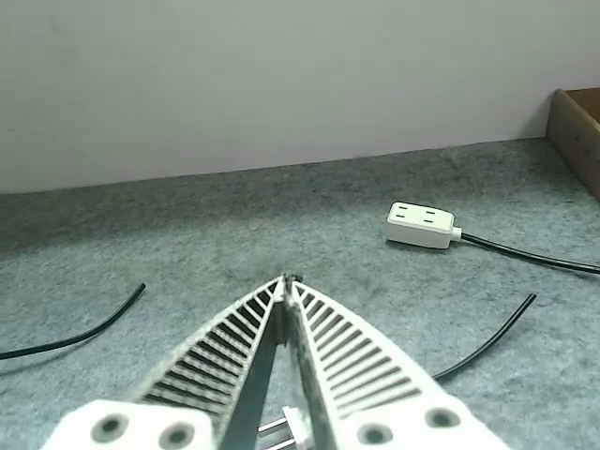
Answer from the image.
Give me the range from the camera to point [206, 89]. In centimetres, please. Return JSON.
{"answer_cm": 42.8}
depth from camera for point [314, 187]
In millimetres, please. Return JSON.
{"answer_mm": 429}
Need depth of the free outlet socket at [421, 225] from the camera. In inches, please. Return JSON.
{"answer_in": 12.7}
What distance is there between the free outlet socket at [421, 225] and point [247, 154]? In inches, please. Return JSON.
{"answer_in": 8.8}
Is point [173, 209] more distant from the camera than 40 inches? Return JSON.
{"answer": false}
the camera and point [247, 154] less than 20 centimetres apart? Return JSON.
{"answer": false}
